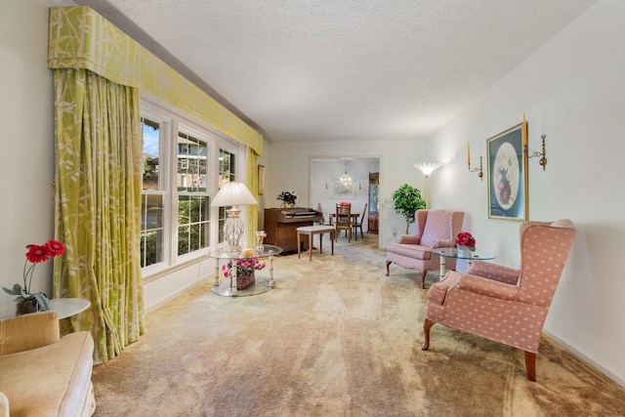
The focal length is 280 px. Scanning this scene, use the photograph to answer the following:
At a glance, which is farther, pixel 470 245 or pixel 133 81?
pixel 470 245

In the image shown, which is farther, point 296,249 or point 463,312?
point 296,249

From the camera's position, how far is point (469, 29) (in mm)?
2160

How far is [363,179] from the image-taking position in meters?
9.38

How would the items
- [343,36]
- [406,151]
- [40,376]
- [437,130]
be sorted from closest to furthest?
[40,376] < [343,36] < [437,130] < [406,151]

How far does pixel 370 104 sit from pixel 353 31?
67.9 inches

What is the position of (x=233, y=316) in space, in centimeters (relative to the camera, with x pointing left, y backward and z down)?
(73, -256, 101)

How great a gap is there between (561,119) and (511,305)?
154 cm

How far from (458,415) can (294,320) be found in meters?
1.42

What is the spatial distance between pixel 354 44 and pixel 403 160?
4057 millimetres

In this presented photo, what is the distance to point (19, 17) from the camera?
1554 mm

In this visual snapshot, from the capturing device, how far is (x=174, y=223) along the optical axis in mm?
3090

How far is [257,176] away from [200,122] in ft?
6.30

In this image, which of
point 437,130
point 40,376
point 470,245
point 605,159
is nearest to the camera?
point 40,376

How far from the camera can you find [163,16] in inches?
80.1

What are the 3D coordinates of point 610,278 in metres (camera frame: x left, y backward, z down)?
(-1.91, -1.77, 0.45)

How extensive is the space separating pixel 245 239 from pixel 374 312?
9.56ft

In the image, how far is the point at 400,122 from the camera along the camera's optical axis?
471 centimetres

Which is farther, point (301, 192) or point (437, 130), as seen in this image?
point (301, 192)

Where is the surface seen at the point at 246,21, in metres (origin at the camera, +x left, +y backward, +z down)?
(0.50, -2.08, -1.41)

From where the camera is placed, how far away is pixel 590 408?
4.74ft

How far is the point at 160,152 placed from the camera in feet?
9.82

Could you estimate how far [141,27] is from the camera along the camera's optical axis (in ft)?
7.18
